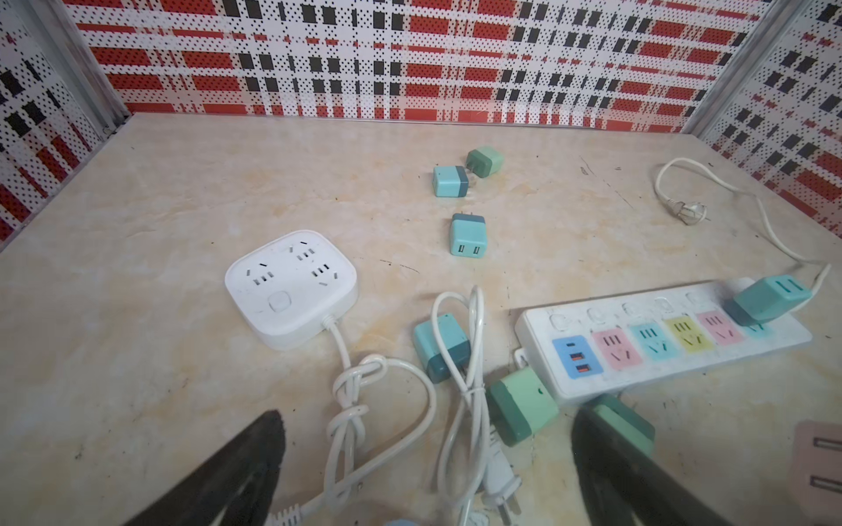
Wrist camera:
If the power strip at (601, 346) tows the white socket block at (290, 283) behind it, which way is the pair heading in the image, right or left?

Right.

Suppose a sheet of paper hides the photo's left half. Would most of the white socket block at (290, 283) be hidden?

Yes.

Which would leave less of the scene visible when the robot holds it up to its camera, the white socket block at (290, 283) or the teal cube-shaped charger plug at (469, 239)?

The white socket block.

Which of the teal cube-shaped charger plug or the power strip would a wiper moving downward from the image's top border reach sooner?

The teal cube-shaped charger plug.

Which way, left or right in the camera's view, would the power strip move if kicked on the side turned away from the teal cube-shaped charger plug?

Left.

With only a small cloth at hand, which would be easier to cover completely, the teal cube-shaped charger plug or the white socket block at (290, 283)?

The teal cube-shaped charger plug.

